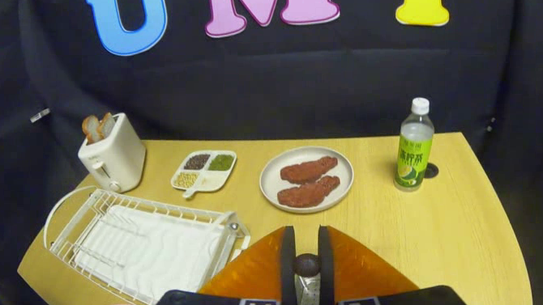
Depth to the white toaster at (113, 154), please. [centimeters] 59.3
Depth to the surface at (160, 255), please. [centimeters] 46.2
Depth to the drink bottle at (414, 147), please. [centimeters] 40.6
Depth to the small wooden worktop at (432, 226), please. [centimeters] 39.3
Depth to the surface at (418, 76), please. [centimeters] 63.0
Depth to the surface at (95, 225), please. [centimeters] 55.0
